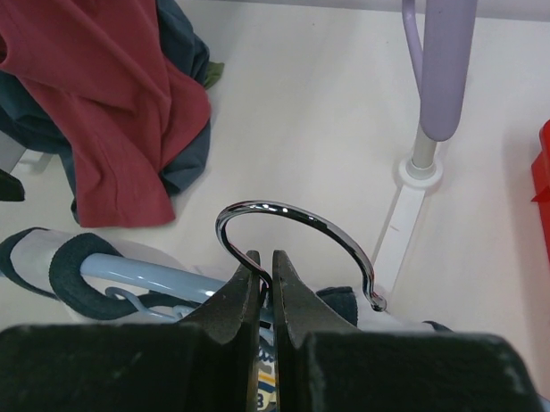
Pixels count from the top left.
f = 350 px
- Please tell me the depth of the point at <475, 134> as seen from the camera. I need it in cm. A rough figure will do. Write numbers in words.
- Forty-nine centimetres
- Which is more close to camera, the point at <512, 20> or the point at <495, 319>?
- The point at <495, 319>
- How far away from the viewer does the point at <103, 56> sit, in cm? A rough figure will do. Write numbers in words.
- Forty centimetres
